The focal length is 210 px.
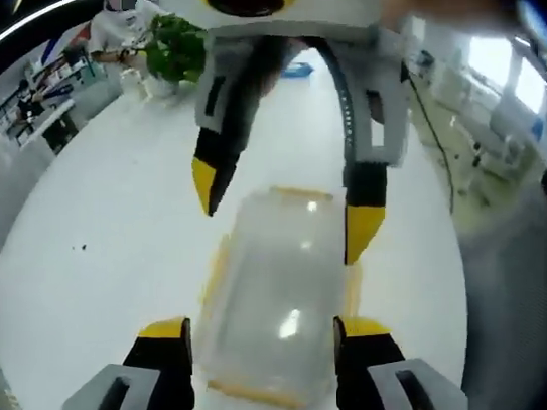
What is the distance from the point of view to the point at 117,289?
209 mm

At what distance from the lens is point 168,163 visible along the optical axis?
356 millimetres

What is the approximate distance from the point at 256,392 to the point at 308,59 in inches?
41.85

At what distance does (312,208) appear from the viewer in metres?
0.278

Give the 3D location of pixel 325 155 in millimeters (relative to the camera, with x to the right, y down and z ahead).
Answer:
(88, -83, 344)

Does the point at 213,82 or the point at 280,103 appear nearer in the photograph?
the point at 213,82

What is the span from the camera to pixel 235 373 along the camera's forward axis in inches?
6.22

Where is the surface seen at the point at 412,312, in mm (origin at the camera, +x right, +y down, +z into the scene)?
(161, 118, 182)

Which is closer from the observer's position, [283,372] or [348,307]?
[283,372]

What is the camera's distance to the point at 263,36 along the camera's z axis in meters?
0.086

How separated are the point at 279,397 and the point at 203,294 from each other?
5.42 inches

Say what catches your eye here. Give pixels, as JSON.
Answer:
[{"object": "clear container", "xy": [281, 299]}]

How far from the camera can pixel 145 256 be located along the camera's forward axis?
0.240 m

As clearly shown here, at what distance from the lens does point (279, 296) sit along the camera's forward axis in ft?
0.684

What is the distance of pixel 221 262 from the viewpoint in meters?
0.235

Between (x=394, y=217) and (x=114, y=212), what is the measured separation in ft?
1.445

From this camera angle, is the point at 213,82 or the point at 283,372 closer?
the point at 213,82

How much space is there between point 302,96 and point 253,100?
0.457 m
